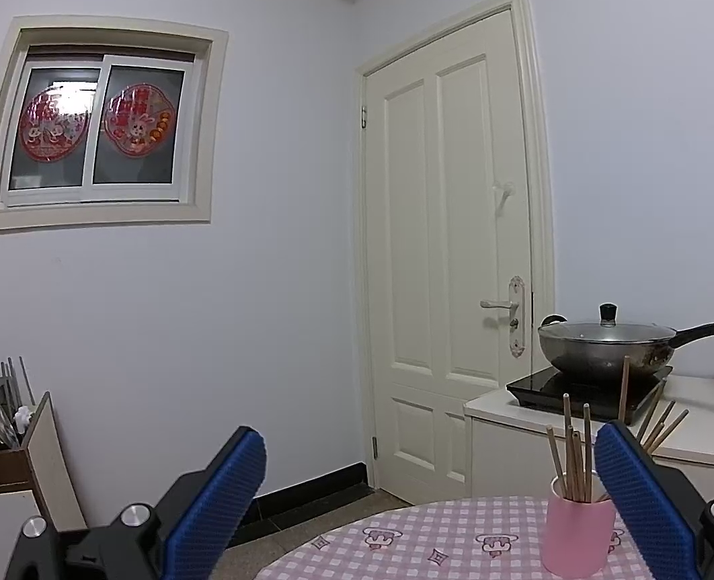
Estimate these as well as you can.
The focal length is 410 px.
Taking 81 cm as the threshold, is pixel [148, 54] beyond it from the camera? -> yep
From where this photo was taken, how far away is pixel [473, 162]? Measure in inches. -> ~53.5 in
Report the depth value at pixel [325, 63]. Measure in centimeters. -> ~184.4 cm
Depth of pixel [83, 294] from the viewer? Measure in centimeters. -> ~127.7 cm
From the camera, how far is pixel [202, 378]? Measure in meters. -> ~1.539 m
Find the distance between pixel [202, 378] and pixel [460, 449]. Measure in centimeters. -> ~103.6 cm
